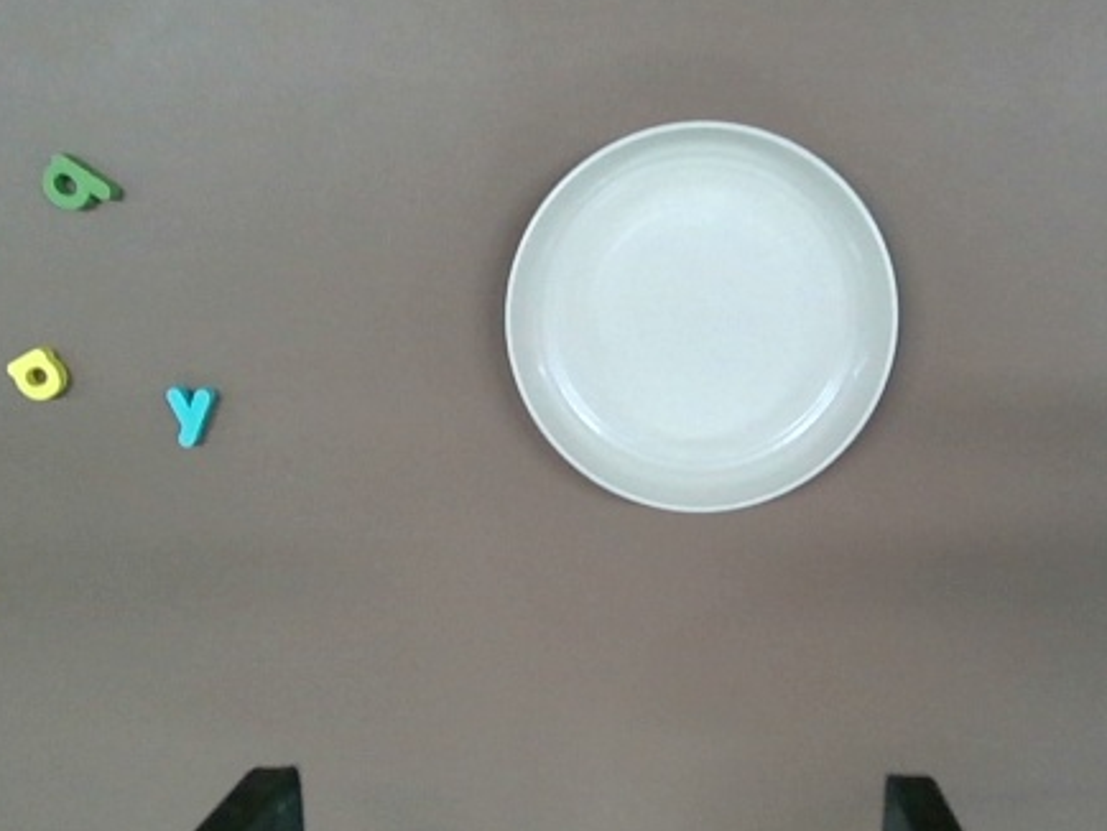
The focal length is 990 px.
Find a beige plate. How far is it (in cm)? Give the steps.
Location: (702, 317)
Endpoints: (506, 317), (899, 317)
Span in pixels = 899 - 506 = 393 px
Physical span ≈ 19.9 cm
Distance = focal length · physical span / span in pixels = 990 · 19.9 / 393 = 50.1 cm
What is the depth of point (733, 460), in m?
0.534
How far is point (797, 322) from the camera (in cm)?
51.9
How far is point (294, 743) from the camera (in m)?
0.592
